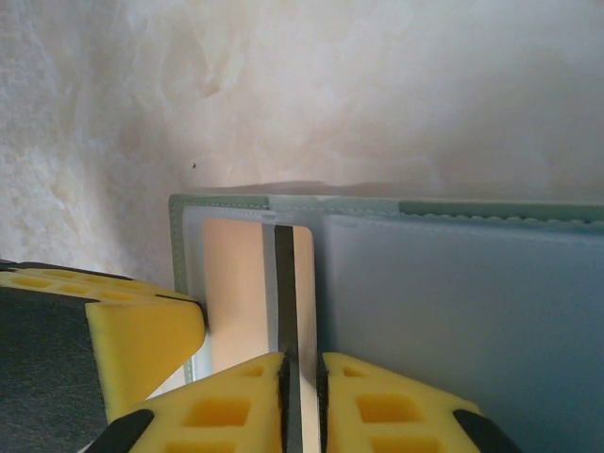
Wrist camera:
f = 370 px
### Estimate the camera's range to the surface at (324,334). (Unit: cm)
9.5 cm

### Estimate the real-world distance between the surface at (70,401) and the surface at (141,244). (Unit: cm)
9.1 cm

### I'd like to know the distance between the surface at (324,334) and the surface at (240,196). (Unit: cm)
5.2 cm

